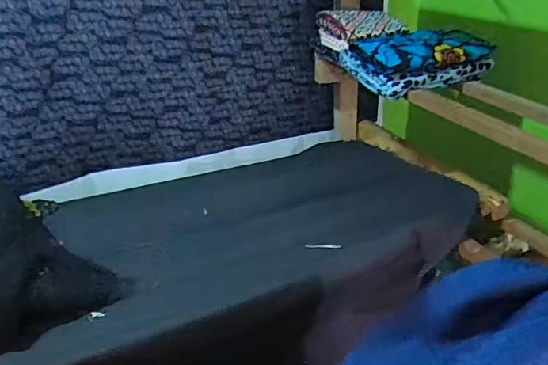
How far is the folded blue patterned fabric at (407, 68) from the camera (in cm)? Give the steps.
Opposite edges: (350, 74), (494, 44)
True size ≈ 31.8 cm
Size in pixels = √((494 - 350)² + (74 - 44)²) = 147 px
Focal length ≈ 450 px
Depth = focal length · true size / size in pixels = 450 · 31.8 / 147 = 97.3 cm
